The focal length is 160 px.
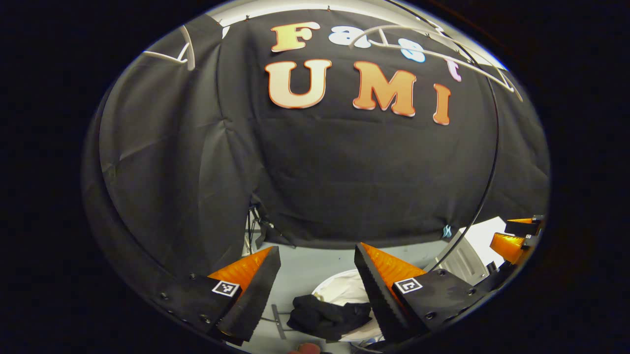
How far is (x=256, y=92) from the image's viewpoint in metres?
0.687

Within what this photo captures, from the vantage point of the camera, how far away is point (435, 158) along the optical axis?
28.28 inches

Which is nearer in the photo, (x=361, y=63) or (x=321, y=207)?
(x=361, y=63)

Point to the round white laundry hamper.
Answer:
(350, 286)

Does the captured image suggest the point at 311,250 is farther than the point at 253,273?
Yes

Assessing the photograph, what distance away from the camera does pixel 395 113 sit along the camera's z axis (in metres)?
0.679

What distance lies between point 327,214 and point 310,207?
130 millimetres

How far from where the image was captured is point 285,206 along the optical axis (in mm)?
1044

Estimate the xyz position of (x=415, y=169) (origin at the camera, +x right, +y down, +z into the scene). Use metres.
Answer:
(0.594, -0.066, 0.795)

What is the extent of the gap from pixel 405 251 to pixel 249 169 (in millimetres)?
1331

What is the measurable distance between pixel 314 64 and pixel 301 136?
0.448m

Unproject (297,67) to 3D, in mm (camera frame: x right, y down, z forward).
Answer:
(-88, -633, 590)

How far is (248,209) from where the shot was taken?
3.062 feet

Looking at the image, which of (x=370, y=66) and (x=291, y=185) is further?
(x=291, y=185)

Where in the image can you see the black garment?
(327, 317)

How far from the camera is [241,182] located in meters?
0.878

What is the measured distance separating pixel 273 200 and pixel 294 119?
60.6cm

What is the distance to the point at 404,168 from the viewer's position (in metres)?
0.816

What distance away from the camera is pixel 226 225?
76.7cm
